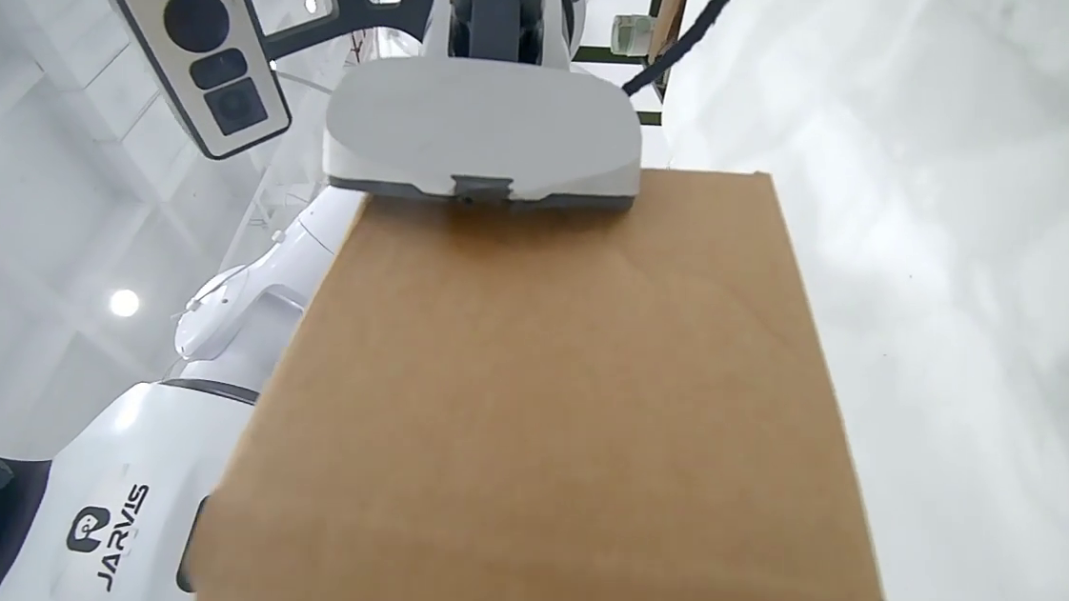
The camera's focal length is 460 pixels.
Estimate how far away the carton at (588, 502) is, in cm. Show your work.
Physical size ≈ 8.0 cm
Endpoints: (207, 502), (861, 502)
Size in pixels = 861 − 207 = 654 px
Depth = focal length × physical size / size in pixels = 460 × 8.0 / 654 = 5.6 cm
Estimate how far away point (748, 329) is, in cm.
7.1
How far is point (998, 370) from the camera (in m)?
0.180
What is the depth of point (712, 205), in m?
0.090
